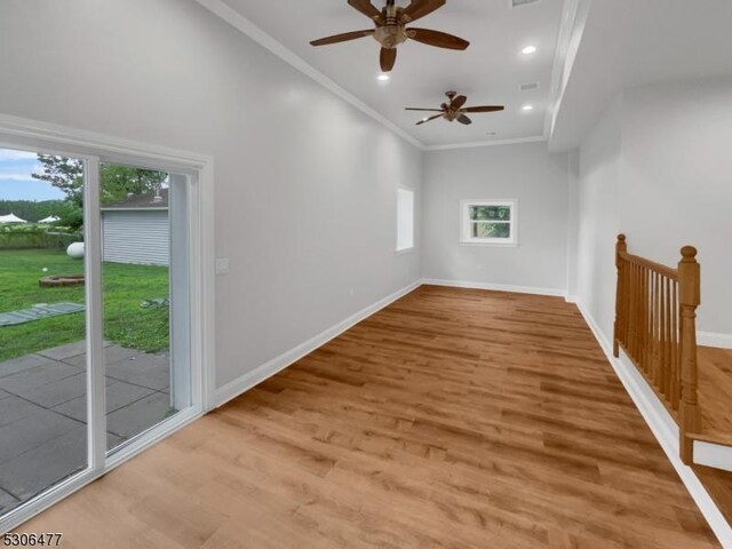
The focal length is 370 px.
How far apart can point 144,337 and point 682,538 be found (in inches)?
130

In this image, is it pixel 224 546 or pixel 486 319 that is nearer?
pixel 224 546

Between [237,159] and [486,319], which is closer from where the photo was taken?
[237,159]

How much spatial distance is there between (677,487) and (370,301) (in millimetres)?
4154

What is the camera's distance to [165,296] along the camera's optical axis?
9.09ft

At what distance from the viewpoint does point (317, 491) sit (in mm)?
2023

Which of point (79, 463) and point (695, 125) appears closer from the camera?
point (79, 463)

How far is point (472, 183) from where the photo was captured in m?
7.80

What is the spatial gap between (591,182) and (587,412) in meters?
3.49

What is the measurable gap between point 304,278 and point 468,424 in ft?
7.21

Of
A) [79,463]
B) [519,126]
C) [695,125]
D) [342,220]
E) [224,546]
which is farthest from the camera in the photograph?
[519,126]

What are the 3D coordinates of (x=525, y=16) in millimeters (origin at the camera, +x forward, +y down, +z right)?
(2955, -2040, 1262)

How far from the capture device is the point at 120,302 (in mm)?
2406

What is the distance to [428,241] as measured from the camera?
328 inches

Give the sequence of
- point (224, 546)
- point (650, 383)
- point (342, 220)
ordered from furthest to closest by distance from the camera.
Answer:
point (342, 220) → point (650, 383) → point (224, 546)

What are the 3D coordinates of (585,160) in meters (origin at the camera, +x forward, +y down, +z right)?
(5.66, -1.73, 3.32)

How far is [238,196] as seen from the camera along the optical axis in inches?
120

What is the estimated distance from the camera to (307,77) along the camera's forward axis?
3.86 metres

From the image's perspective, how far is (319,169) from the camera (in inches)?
164

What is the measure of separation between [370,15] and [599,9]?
4.63 feet

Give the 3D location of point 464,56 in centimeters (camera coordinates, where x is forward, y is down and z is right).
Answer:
(370, -216, 98)

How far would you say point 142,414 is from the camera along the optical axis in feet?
8.59

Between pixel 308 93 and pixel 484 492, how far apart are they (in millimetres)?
3811
